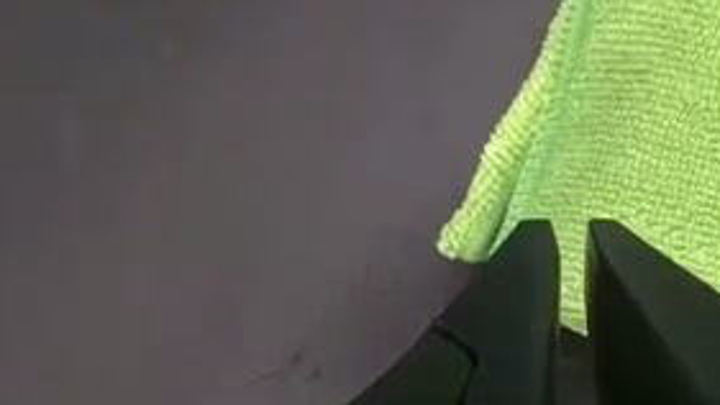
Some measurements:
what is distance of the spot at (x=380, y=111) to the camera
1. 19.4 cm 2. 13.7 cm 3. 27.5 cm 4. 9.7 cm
1. 19.4 cm

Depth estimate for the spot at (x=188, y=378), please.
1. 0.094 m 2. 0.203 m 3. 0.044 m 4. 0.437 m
2. 0.203 m

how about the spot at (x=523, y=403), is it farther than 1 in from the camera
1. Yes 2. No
1. Yes

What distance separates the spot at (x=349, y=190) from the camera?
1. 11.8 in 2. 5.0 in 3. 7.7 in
3. 7.7 in

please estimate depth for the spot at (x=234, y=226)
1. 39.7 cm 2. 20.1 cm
2. 20.1 cm

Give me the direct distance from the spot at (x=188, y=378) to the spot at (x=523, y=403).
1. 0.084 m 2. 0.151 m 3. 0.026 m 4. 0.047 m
2. 0.151 m

